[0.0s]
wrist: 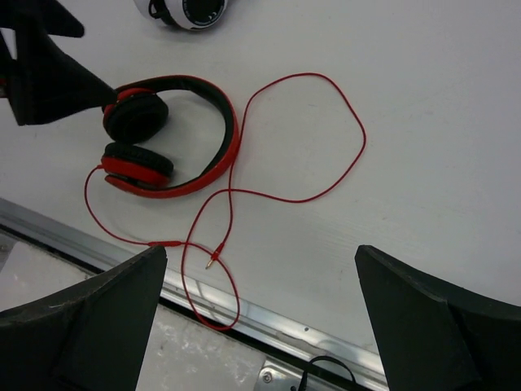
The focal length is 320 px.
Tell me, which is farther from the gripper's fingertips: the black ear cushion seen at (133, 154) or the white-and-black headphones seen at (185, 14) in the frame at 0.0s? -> the white-and-black headphones
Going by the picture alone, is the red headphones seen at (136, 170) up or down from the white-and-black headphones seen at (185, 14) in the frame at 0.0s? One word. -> down
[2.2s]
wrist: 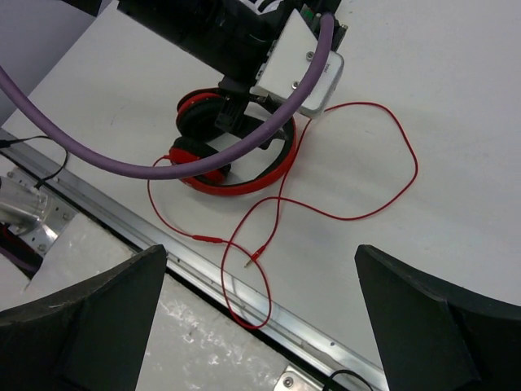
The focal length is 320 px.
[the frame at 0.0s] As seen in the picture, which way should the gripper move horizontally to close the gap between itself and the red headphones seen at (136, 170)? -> left
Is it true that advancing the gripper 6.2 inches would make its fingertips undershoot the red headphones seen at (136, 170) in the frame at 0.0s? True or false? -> true
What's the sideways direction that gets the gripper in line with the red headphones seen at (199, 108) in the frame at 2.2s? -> left
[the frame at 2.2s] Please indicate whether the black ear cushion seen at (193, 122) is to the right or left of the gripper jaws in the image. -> left
